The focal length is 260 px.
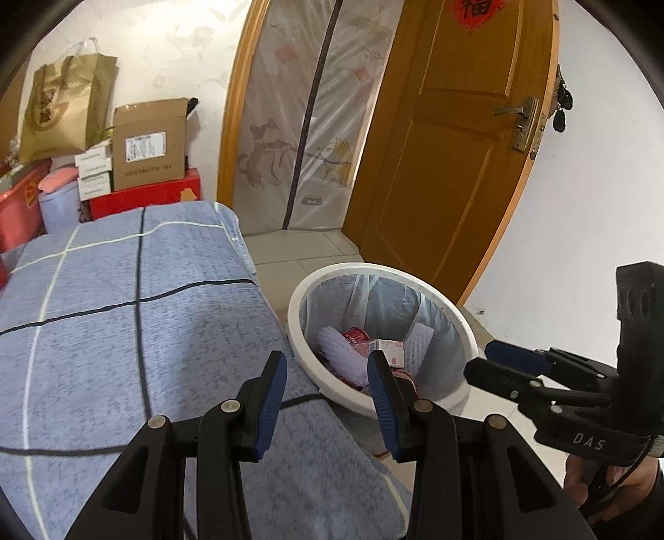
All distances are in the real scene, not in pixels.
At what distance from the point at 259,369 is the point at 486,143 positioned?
2.735 feet

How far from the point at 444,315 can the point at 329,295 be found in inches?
6.82

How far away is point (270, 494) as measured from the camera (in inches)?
5.01

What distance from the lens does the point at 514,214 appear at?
2.759 feet

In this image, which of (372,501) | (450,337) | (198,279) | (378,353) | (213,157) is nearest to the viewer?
(378,353)

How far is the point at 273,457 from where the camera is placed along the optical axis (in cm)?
15.0

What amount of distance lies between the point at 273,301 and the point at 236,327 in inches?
32.53

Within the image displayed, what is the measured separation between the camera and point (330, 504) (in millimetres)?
131

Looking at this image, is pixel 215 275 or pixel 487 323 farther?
pixel 487 323

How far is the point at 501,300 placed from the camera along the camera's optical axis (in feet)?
3.19

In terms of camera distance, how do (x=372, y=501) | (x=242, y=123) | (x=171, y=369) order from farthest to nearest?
(x=242, y=123) → (x=171, y=369) → (x=372, y=501)

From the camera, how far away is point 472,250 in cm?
68.6

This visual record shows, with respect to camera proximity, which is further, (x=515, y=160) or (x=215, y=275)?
(x=515, y=160)

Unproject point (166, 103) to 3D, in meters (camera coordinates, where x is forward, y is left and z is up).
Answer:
(0.467, 0.464, 0.536)

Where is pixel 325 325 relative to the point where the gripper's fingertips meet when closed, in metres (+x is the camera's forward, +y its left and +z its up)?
(0.252, 0.006, -0.017)

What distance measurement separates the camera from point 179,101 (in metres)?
0.49

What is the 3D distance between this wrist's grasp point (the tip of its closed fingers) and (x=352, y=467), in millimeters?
106

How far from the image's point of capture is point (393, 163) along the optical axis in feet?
3.65

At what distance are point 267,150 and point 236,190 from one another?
0.868ft

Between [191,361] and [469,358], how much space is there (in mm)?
306

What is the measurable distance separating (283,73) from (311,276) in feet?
3.83

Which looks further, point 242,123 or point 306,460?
point 242,123

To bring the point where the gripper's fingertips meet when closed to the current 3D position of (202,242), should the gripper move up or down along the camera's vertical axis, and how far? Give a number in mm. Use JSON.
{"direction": "up", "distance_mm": 106}

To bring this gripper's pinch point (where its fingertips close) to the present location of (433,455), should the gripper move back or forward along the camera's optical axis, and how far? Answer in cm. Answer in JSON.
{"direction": "back", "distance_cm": 7.6}

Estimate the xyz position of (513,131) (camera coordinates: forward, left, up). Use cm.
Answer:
(46.4, -51.3, 44.1)

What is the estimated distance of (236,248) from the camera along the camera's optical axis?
1.263ft

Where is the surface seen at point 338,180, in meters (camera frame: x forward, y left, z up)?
(1.439, -0.056, 0.661)
